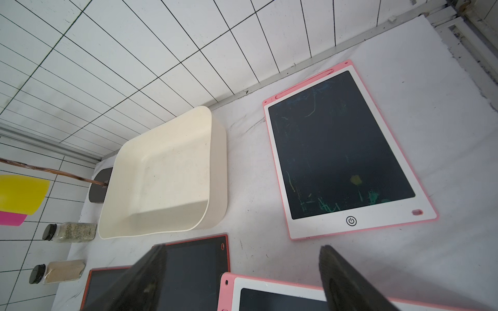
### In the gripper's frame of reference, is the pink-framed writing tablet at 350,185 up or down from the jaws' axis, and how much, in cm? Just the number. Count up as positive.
-7.2

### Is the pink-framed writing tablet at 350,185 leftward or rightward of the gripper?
right

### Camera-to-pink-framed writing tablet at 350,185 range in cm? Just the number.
27.1

